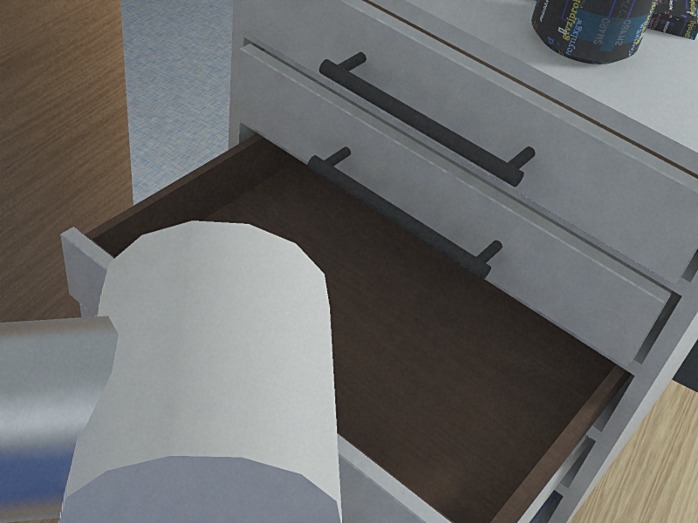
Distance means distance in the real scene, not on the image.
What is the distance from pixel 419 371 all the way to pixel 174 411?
0.42 meters

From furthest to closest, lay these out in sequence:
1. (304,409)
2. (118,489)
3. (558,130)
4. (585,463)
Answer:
(585,463) → (558,130) → (304,409) → (118,489)

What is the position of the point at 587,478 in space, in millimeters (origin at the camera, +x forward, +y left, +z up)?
(716, -195, -177)

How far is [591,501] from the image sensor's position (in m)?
0.85

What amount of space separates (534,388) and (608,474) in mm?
238

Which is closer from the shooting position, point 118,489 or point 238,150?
point 118,489

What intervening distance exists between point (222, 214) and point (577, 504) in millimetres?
397

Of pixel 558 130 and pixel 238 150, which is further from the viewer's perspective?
pixel 238 150

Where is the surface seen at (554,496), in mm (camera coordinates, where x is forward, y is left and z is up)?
(794, -186, -213)

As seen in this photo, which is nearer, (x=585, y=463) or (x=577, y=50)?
(x=577, y=50)

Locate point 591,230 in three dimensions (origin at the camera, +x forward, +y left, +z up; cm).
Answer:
(57.2, -15.8, 2.0)

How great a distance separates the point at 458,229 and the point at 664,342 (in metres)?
0.16

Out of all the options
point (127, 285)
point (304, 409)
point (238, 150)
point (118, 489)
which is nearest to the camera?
point (118, 489)

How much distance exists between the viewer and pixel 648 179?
526 mm

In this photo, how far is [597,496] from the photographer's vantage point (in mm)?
856

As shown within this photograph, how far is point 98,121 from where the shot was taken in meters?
1.17

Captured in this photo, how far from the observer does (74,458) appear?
30.8cm

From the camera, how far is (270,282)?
0.35 m

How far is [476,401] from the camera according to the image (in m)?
0.68

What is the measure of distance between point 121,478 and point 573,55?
0.40 metres

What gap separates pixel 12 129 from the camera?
3.384 feet

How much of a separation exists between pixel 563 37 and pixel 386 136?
15.3 cm

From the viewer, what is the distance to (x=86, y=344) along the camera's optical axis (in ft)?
1.08
